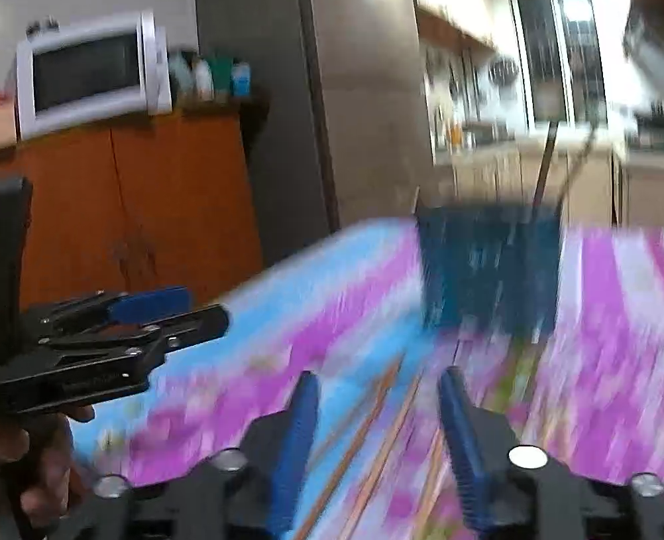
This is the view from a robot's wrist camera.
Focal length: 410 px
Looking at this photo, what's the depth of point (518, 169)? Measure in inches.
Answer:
I'd estimate 110.2 in.
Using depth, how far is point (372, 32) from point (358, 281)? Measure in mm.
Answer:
Just about 921 mm.
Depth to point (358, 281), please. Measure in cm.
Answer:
Point (358, 281) sits about 61.8 cm away.
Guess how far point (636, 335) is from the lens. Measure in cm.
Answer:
Estimated at 33.0 cm.
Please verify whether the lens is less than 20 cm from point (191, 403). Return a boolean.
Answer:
False
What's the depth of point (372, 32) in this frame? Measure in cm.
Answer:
The depth is 112.3 cm.
